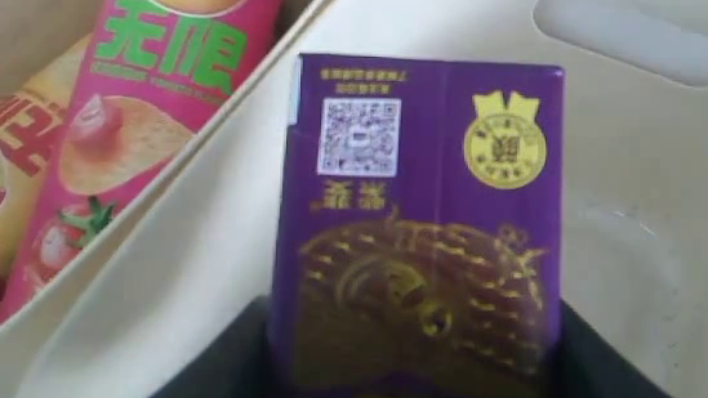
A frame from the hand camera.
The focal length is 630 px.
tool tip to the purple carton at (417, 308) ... 1 inch
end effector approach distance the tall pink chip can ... 5 inches
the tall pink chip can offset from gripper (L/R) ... 3 inches to the left
